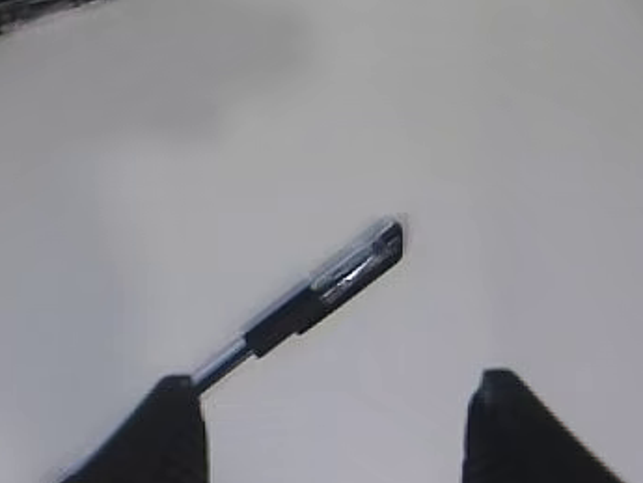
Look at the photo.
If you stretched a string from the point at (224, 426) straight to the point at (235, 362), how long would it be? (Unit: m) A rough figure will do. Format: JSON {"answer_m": 0.02}
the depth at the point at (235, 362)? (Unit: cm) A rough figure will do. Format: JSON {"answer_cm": 33}
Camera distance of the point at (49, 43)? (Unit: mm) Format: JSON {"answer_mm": 327}
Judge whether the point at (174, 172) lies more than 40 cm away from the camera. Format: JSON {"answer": false}
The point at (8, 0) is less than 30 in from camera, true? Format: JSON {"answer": true}
